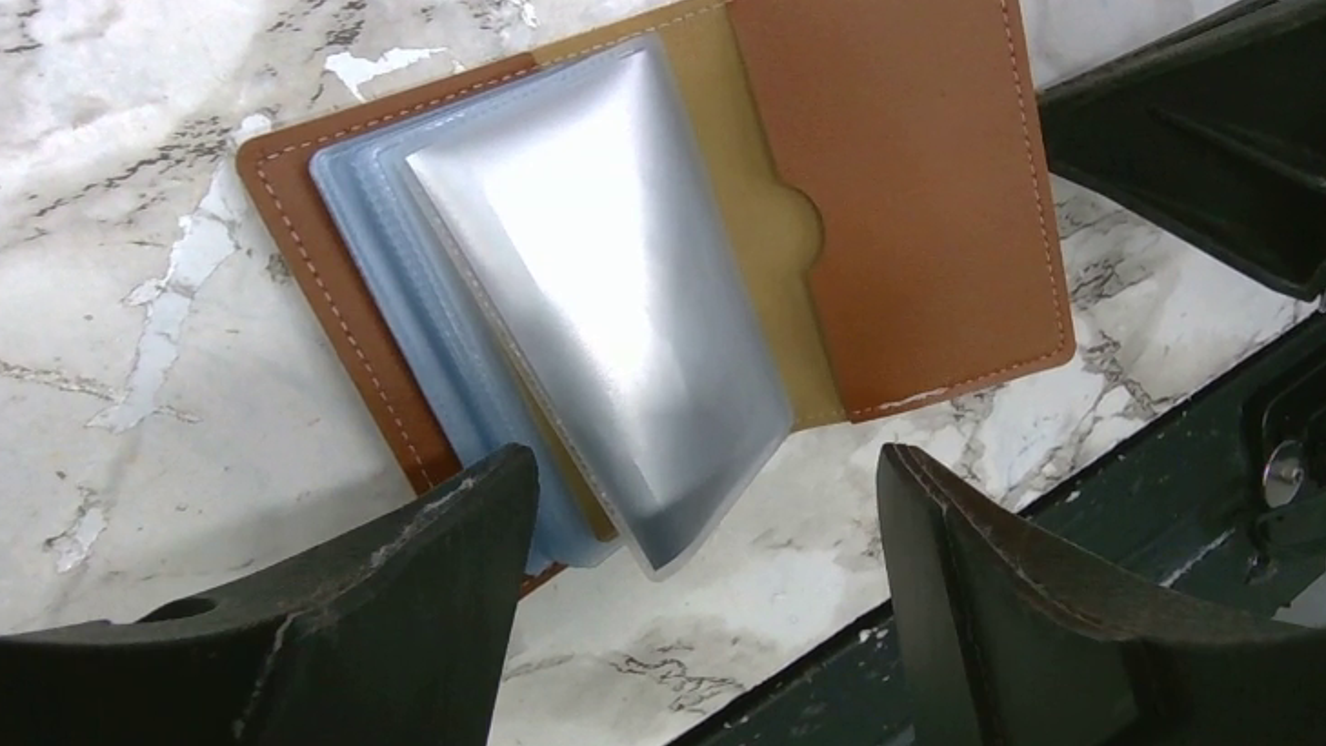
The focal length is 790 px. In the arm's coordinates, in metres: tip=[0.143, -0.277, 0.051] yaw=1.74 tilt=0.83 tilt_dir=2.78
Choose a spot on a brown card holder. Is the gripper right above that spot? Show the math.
Brown card holder: pixel (850, 66)
Going straight down, the gripper lands at: (673, 440)
Error right in the image ~ 0.038 m
Error up in the image ~ 0.077 m
Image right, in the arm's axes = (cos(yaw), sin(yaw)) = (cos(1.74), sin(1.74)) = (-0.168, 0.986)
Image up, in the arm's axes = (-sin(yaw), cos(yaw)) = (-0.986, -0.168)
Move = error right * image right + error up * image up = 0.038 * (-0.168, 0.986) + 0.077 * (-0.986, -0.168) = (-0.082, 0.025) m
Goal = tip + move = (0.143, -0.277) + (-0.082, 0.025) = (0.061, -0.252) m
Length of the move = sqrt((-0.082)**2 + 0.025**2) = 0.086 m
Lined up (within 0.02 m)? 0.086 >= 0.02, so no
